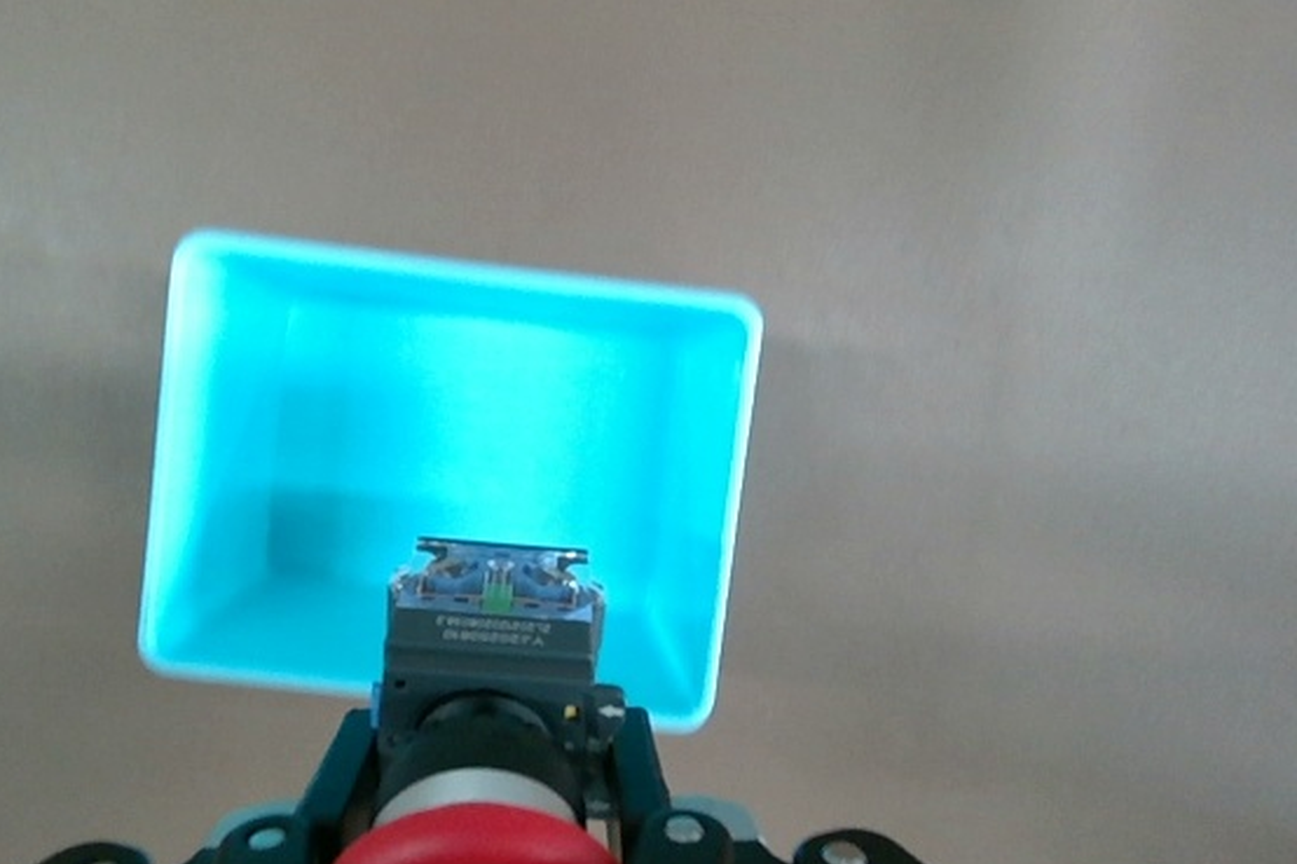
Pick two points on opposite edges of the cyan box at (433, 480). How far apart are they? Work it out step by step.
True size ~ 14.2 cm
Edge pixels: (158, 448), (737, 516)
Size in the image = sqrt((737 - 158)**2 + (516 - 448)**2) = 583 px
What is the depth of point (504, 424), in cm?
29.1
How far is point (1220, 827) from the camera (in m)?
0.304
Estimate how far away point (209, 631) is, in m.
0.242
